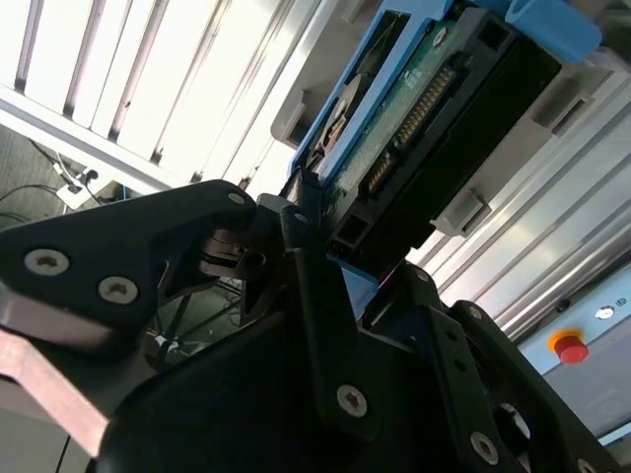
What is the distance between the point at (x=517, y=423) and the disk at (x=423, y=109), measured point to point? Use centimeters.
8.5 centimeters

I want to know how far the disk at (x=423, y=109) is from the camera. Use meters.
0.105 meters

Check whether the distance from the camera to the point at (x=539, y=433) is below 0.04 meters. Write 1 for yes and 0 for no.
0

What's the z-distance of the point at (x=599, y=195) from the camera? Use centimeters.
36.7 centimeters

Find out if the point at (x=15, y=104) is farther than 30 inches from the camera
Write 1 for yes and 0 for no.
0

